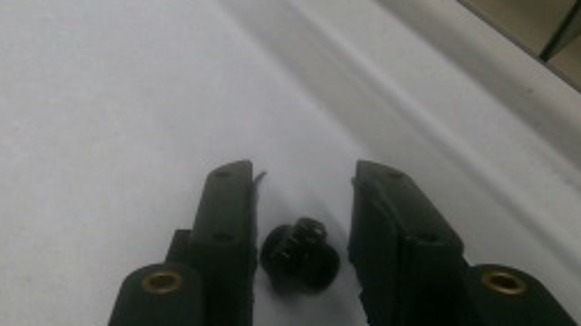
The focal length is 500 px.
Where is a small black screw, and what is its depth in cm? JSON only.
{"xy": [299, 260], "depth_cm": 10.5}
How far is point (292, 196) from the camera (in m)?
0.119
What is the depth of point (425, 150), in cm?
12.4
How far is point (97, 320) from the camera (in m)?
0.106
